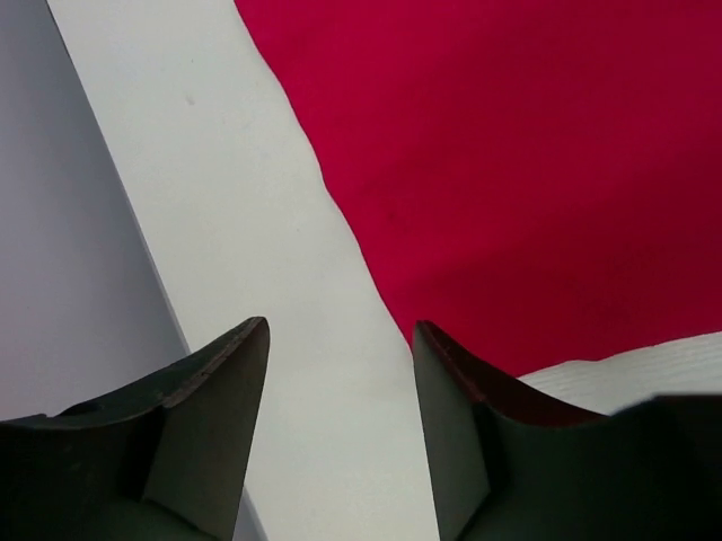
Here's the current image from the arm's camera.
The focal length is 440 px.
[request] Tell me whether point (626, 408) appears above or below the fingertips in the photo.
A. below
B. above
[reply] A.
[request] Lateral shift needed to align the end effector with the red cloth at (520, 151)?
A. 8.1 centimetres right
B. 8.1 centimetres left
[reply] A.
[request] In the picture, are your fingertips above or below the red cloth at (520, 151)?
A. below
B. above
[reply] A.
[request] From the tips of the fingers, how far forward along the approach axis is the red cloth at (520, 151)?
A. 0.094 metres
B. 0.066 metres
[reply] A.
